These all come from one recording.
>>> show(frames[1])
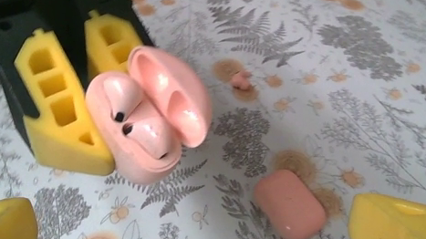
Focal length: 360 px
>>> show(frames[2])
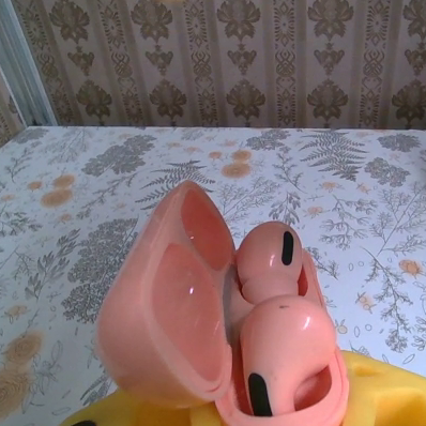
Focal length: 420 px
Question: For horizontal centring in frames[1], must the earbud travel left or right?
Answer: right

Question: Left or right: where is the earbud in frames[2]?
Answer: right

